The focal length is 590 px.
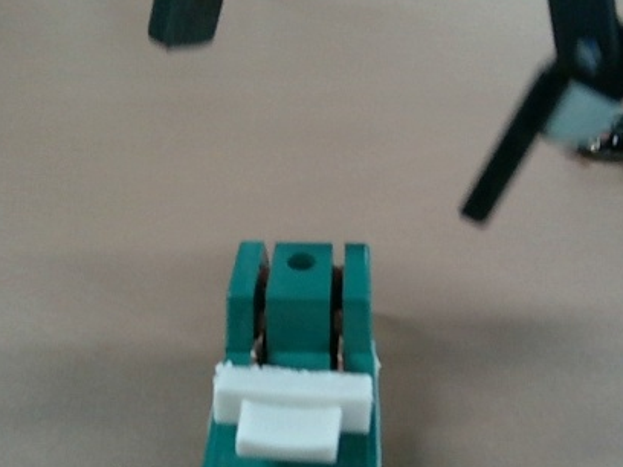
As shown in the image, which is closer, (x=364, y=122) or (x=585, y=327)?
(x=585, y=327)

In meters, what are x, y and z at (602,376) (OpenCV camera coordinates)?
(0.101, 0.050, 0.195)

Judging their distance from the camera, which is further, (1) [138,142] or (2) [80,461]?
(1) [138,142]

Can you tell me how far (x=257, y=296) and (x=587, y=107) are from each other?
0.106 meters

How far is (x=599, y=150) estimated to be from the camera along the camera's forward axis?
12.88 inches

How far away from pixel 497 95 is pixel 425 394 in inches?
10.77

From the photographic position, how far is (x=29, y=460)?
17.7 cm

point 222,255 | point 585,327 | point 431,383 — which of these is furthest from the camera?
point 222,255

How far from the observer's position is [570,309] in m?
0.225

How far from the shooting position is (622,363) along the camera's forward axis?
20.0 centimetres

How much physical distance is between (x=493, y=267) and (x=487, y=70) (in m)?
0.243

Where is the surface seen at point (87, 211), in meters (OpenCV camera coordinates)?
(-0.106, -0.010, 0.293)

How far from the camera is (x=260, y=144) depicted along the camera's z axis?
1.141 ft

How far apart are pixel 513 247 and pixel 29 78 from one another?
1.165ft

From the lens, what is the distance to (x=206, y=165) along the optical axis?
1.075 feet

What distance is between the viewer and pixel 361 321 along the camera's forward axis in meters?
0.163

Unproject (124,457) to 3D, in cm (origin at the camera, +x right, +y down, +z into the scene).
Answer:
(-5.6, 6.8, 17.7)

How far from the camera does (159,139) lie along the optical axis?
35.5 centimetres

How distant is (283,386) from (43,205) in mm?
207

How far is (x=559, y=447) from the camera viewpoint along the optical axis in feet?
0.566

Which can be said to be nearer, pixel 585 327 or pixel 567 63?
pixel 567 63

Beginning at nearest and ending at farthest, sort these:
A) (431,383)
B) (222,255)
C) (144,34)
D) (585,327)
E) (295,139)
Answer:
1. (431,383)
2. (585,327)
3. (222,255)
4. (295,139)
5. (144,34)

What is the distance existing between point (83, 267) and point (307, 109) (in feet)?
0.615
